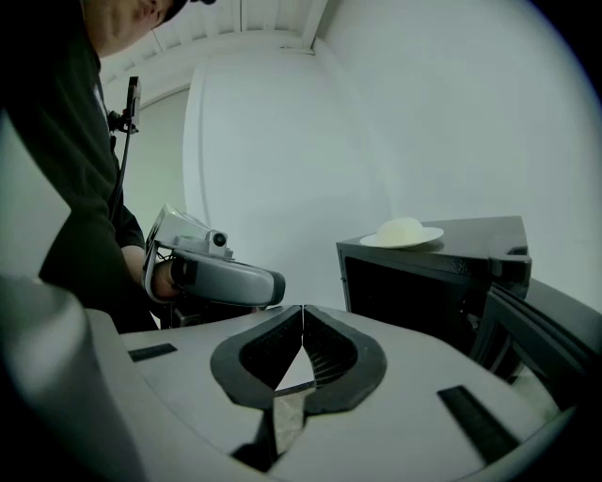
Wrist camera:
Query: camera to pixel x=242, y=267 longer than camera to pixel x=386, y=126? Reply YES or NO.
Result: NO.
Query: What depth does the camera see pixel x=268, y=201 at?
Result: 66.6 centimetres.
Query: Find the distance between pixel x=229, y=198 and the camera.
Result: 63.1 centimetres.
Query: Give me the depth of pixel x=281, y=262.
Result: 68.5 centimetres.
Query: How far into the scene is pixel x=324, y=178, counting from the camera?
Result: 71.4 centimetres.
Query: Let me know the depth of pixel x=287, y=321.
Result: 8.3 centimetres.
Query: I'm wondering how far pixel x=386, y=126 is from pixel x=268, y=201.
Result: 72.1 centimetres.
